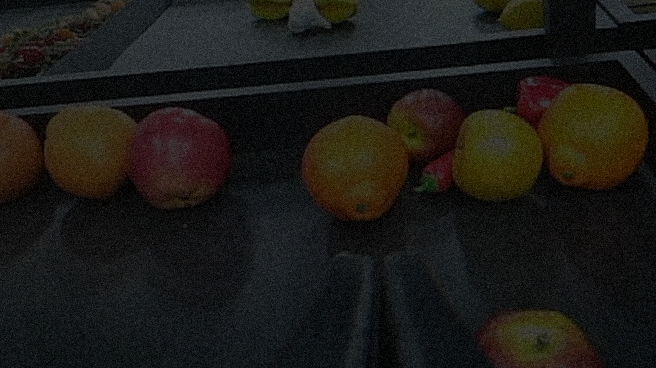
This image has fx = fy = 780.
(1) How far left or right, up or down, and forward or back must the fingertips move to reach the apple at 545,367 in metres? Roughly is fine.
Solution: Right: 0.08 m / down: 0.20 m / forward: 0.23 m
